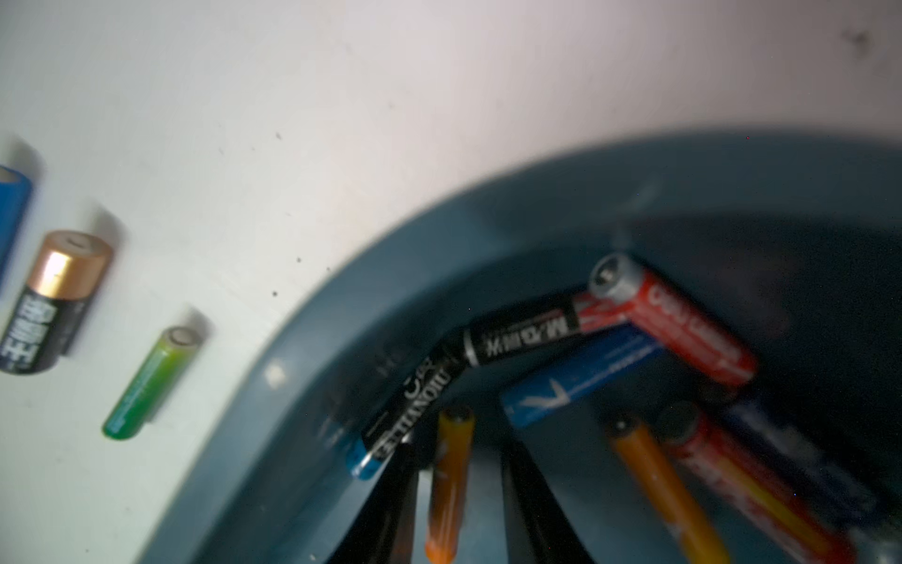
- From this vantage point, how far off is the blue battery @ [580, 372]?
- Roughly 3.2 in.
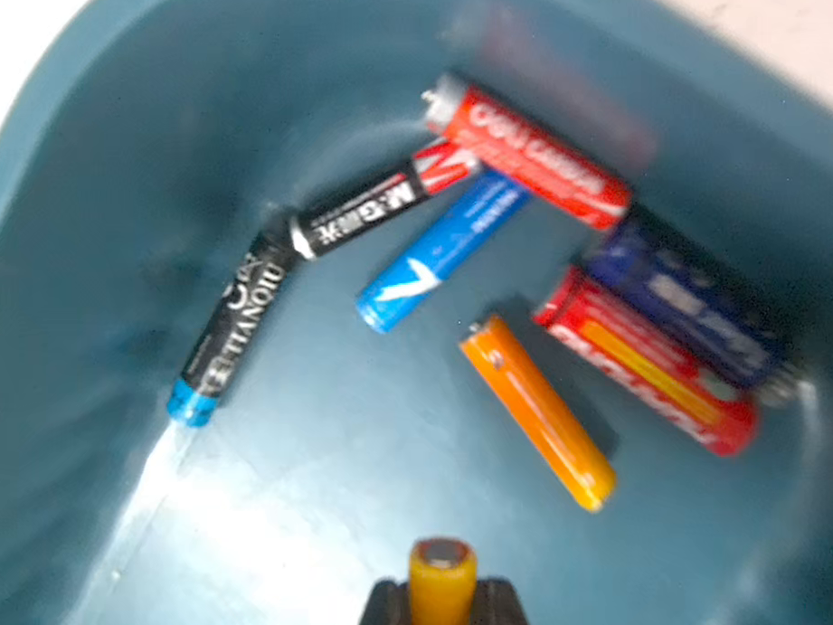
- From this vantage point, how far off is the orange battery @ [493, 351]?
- Roughly 5.1 in.
